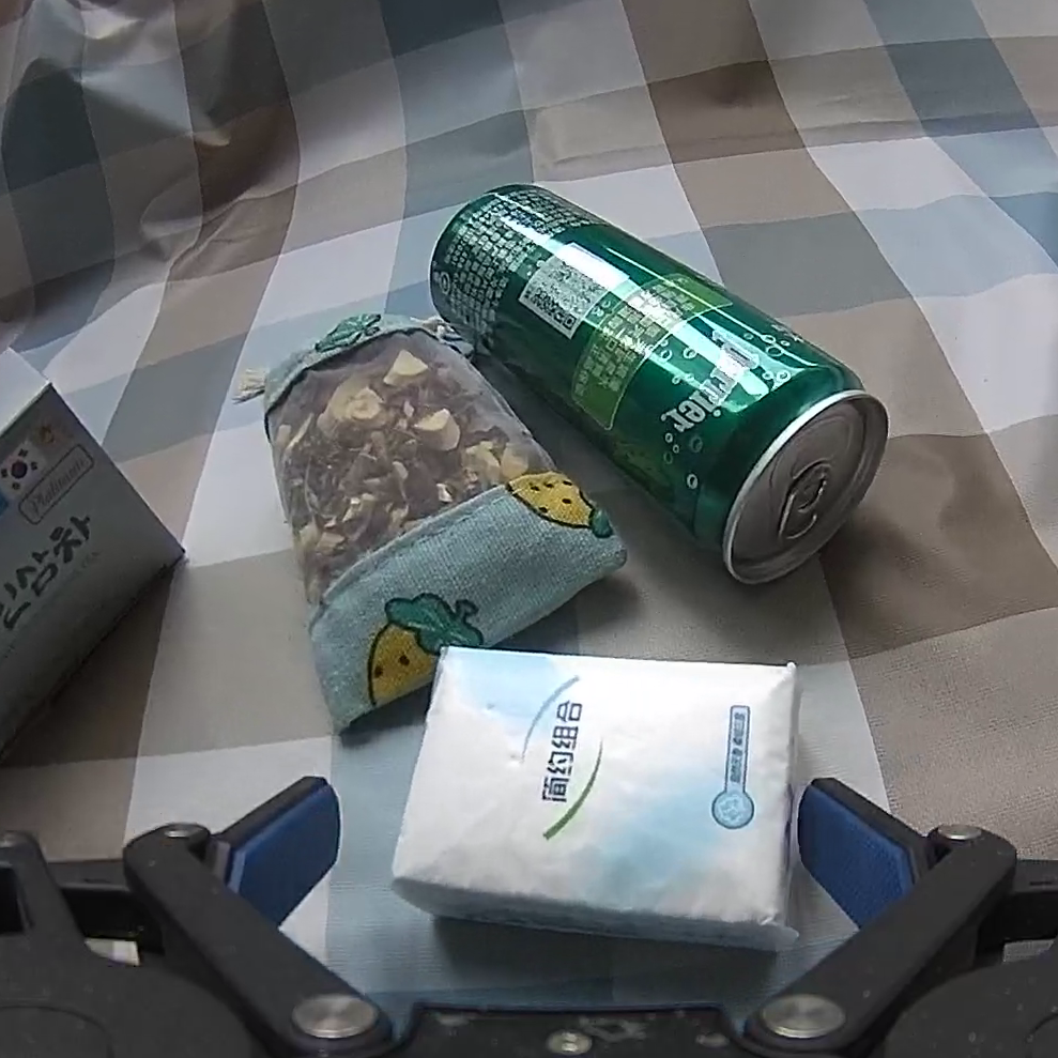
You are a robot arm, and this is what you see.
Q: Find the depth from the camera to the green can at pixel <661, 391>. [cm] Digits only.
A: 17.4
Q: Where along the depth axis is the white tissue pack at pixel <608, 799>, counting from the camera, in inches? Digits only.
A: 4.8
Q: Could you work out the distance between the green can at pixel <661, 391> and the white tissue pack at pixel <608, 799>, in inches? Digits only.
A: 3.7
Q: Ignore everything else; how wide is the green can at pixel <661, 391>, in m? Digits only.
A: 0.050
